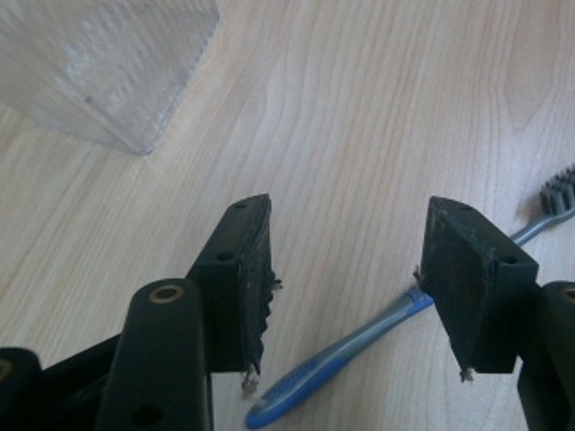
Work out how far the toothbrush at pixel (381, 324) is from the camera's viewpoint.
About 162 mm from the camera.
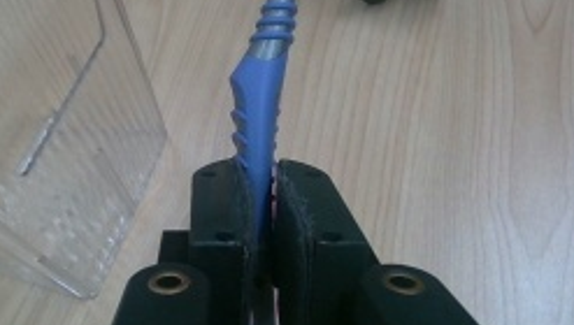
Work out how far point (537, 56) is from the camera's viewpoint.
About 279 mm from the camera.
